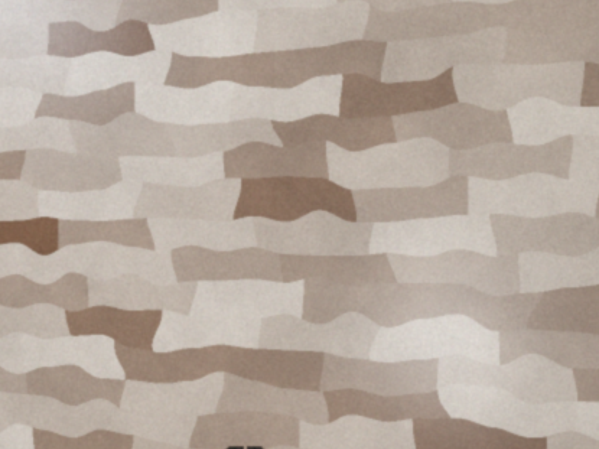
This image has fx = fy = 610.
The depth at point 273,31 is 0.32 m.
From the look of it, point 436,23 is 0.30 m from the camera.
Point 570,231 has a depth from the camera of 0.28 m.
The image puts point 306,130 at a depth of 0.31 m.
